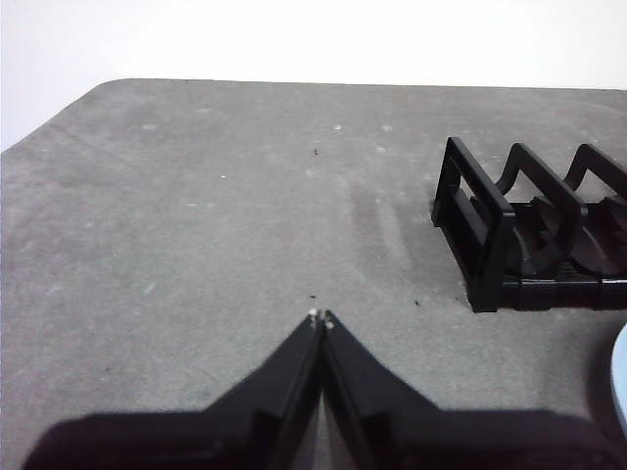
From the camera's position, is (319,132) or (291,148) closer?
(291,148)

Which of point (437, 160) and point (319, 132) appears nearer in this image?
point (437, 160)

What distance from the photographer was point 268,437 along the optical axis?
64 millimetres

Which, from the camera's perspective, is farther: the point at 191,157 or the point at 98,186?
the point at 191,157

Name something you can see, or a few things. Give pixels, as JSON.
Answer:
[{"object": "blue plate", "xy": [619, 376]}]

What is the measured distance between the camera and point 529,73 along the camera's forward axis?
75.1cm

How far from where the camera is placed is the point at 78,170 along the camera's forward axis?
1.503 ft

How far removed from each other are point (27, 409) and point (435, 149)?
0.460 meters

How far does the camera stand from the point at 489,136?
570 millimetres

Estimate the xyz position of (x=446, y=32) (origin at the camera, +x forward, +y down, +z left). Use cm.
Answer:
(71.2, -32.4, -20.0)

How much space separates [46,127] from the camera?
1.823 ft

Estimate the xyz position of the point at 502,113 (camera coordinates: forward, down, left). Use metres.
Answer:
(0.646, -0.178, -0.262)

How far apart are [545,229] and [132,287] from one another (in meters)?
0.322

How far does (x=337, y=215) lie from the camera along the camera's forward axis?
401mm

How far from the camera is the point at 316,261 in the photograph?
13.49 inches

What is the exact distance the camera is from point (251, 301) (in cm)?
30.4

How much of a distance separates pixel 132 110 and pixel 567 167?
0.556 metres

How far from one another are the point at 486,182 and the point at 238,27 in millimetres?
562
